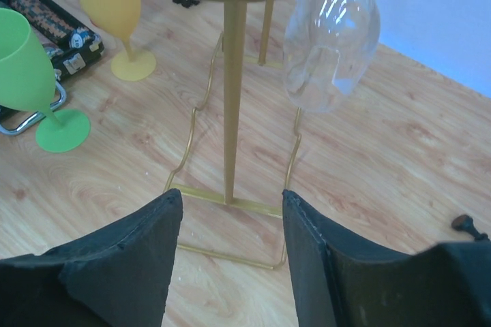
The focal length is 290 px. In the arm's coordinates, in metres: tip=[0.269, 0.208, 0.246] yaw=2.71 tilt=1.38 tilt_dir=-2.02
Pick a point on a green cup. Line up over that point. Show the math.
Green cup: pixel (4, 64)
Going straight down, the gripper lands at: (225, 268)
Error right in the picture ≈ -0.214 m
Error up in the picture ≈ 0.154 m
Picture right, in the arm's axes = (cos(yaw), sin(yaw)) = (cos(2.71), sin(2.71)) = (-0.908, 0.418)
Picture up, in the arm's axes = (-sin(yaw), cos(yaw)) = (-0.418, -0.908)
Move = error right × picture right + error up × picture up = -0.214 × (-0.908, 0.418) + 0.154 × (-0.418, -0.908) = (0.130, -0.229) m
Target = tip + move = (0.269, 0.208) + (0.130, -0.229) = (0.399, -0.021) m
Distance to move = √(0.130² + (-0.229)²) = 0.263 m
Already lined up (within 0.02 m)? 0.263 ≥ 0.02, so no
